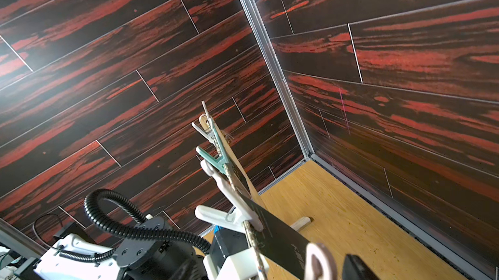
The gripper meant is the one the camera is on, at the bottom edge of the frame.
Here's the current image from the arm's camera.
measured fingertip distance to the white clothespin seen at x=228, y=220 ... 9.7 centimetres
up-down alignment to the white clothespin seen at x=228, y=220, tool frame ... down by 4.9 centimetres
